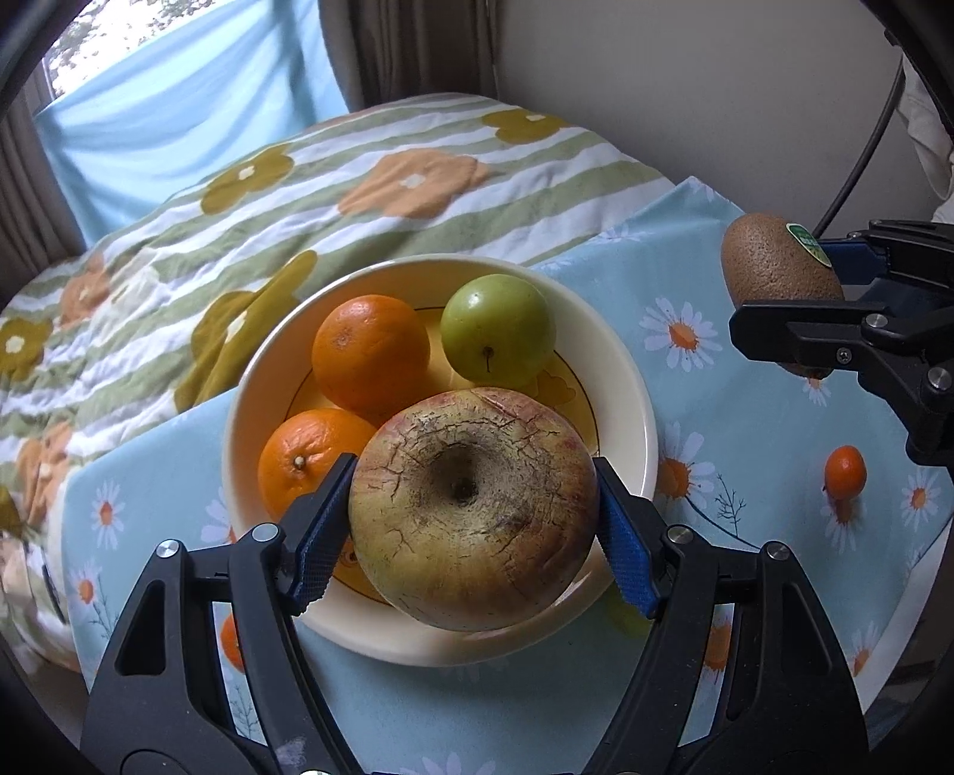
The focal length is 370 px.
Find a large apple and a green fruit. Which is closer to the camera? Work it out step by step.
Large apple: at (475, 501), depth: about 8.2 cm
Green fruit: at (498, 329), depth: about 15.6 cm
Depths: 8.2 < 15.6
Closer to the camera: large apple
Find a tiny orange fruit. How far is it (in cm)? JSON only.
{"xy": [306, 445], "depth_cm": 12.4}
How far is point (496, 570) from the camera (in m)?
0.07
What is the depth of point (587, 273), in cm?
24.6
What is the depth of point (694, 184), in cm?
30.7
